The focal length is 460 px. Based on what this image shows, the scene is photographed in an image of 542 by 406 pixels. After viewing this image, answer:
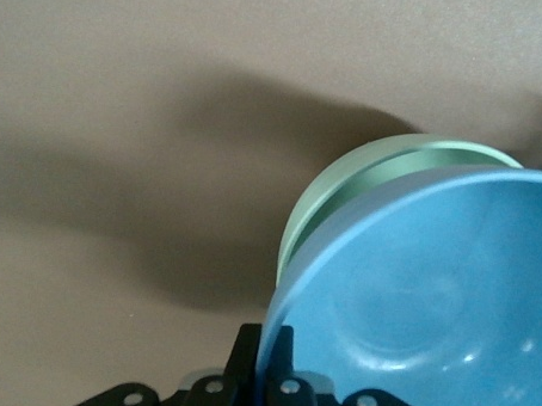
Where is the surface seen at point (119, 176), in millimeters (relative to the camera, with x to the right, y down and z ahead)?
(-73, -13, 228)

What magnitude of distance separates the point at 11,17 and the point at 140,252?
123 millimetres

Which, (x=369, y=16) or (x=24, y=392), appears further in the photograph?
(x=24, y=392)

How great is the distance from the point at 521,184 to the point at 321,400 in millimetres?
97

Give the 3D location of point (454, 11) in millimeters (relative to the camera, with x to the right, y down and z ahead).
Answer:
(87, -91, 213)

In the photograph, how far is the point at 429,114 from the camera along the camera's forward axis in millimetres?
235

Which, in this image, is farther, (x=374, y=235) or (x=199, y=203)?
(x=199, y=203)

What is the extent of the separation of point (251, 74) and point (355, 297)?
0.11m

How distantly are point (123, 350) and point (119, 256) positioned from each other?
0.218 ft

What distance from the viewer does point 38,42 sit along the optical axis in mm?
196

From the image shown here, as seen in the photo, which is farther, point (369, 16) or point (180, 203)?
point (180, 203)

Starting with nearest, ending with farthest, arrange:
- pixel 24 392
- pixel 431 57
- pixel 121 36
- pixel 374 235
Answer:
1. pixel 374 235
2. pixel 121 36
3. pixel 431 57
4. pixel 24 392

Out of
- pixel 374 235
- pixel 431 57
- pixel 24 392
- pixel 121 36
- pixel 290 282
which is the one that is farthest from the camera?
pixel 24 392

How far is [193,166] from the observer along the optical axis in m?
0.23

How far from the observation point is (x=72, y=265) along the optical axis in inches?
9.75

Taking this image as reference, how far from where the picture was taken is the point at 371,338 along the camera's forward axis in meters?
0.19

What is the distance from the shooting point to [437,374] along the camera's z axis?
189 mm

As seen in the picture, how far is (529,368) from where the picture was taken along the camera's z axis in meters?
0.17

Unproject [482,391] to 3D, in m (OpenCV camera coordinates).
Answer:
(0.084, 0.075, 0.181)

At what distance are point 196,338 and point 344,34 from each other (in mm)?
192

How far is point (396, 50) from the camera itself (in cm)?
21.8

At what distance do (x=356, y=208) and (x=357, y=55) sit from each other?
0.11 metres

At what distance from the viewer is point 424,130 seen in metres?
0.24
